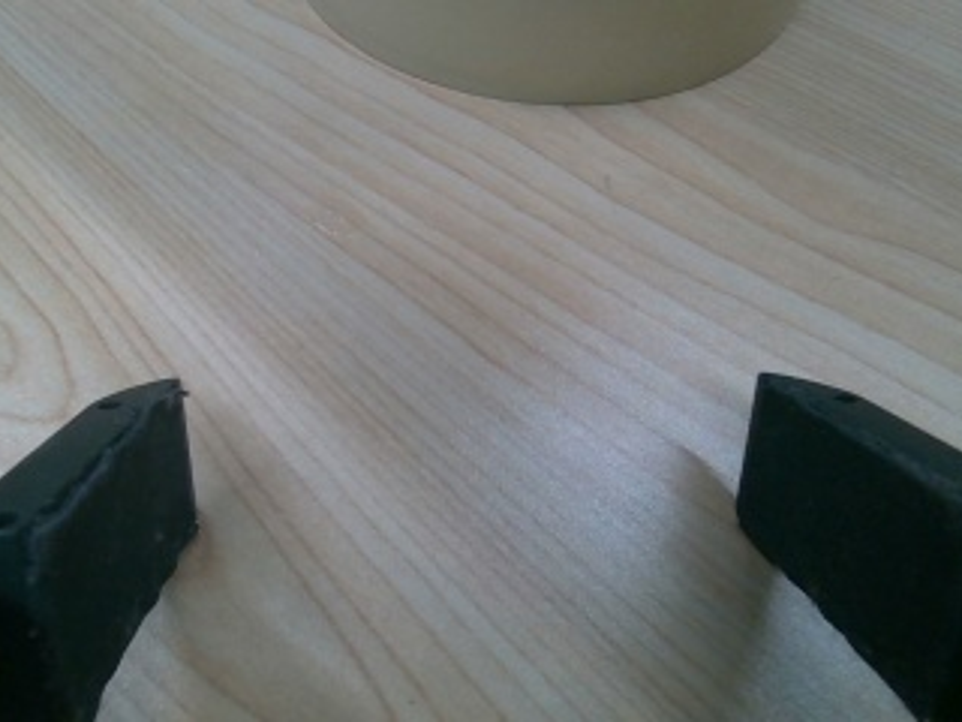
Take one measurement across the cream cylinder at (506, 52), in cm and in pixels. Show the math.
Real span ≈ 9.0 cm
Opposite edges: (365, 52), (759, 52)
Apparent span = 759 - 365 = 394 px
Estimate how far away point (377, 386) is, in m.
0.11
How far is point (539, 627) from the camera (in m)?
0.09
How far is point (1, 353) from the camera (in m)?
0.11
